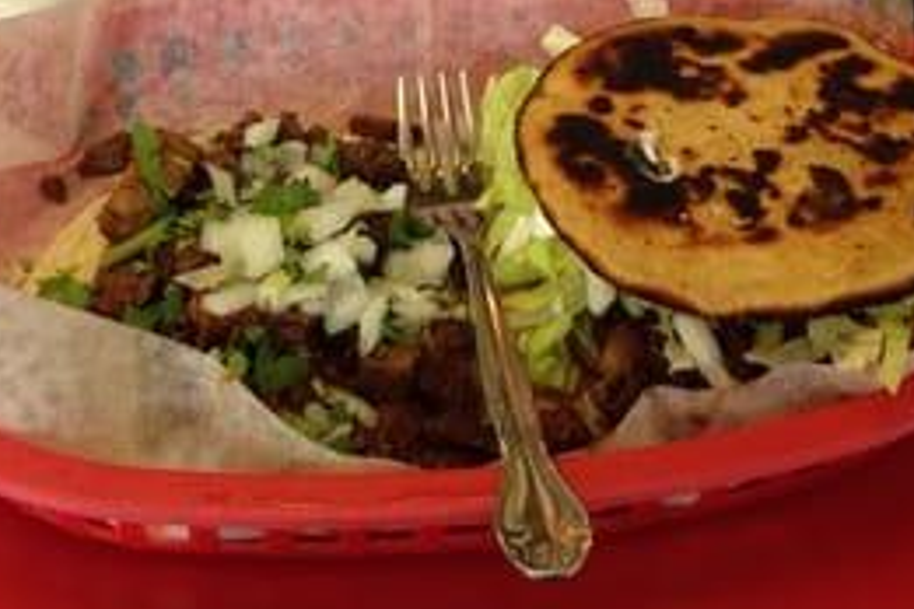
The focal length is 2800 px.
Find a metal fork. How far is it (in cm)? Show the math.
Location: (502, 376)
Endpoints: (421, 78), (558, 575)
Size in pixels = √((558 − 421)² + (575 − 78)²) = 516 px
Real size ≈ 10.6 cm
Depth = focal length × real size ÷ size in pixels = 2800 × 10.6 ÷ 516 = 57.5 cm
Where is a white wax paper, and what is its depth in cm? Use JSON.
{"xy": [229, 75], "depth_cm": 67.4}
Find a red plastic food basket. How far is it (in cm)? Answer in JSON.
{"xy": [358, 498], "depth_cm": 55.3}
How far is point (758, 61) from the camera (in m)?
0.644
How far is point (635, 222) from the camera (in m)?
0.594
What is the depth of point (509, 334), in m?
0.599
